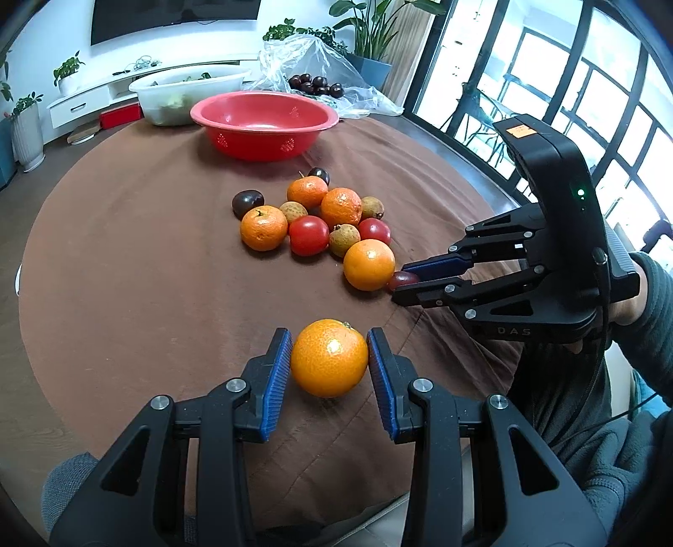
greater camera distance (the spot at pixel (224,230), the spot at pixel (171,399)) ... the spot at pixel (224,230)
the spot at pixel (523,289) camera distance ... 12 cm
nearer item, the spot at pixel (520,107) vs the spot at pixel (364,125) ... the spot at pixel (364,125)
the spot at pixel (147,378) distance from lens ... 12 cm
distance camera to the spot at pixel (486,165) ... 189 cm
